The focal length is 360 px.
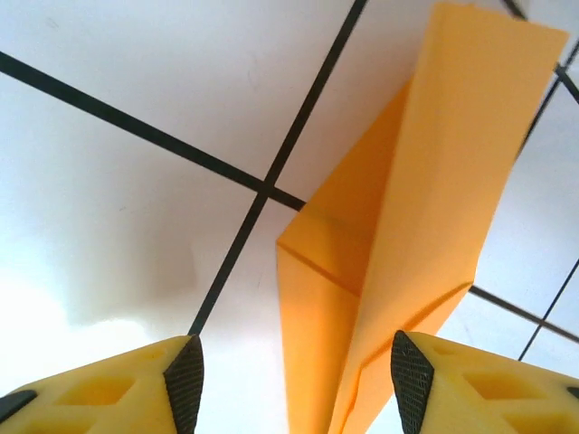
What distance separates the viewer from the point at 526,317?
0.203 meters

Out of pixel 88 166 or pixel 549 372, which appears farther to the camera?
pixel 88 166

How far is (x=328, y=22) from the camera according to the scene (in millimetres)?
105

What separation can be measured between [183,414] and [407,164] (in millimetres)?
107

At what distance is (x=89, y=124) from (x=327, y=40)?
0.070 meters

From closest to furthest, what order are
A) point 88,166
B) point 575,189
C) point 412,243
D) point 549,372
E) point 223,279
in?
1. point 549,372
2. point 88,166
3. point 223,279
4. point 412,243
5. point 575,189

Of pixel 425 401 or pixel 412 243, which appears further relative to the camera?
pixel 412 243

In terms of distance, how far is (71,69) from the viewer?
8.3 centimetres

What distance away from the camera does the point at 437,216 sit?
14.6 centimetres

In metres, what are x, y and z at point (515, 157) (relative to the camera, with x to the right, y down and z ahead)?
(0.101, -0.028, 0.158)

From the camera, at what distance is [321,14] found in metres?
0.103

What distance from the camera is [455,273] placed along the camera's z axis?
16.3 centimetres

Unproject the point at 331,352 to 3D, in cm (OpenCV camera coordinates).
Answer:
(1.7, 5.4, 14.6)

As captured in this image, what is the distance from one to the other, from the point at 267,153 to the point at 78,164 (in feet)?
0.168

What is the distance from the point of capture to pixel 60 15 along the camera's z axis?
80 millimetres

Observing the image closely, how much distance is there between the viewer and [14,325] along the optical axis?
9.5 cm

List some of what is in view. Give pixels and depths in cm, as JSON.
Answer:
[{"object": "paper plane", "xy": [407, 181], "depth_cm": 13.4}, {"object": "tiled table", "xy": [109, 181], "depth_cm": 9.4}]

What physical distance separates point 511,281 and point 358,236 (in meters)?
0.108
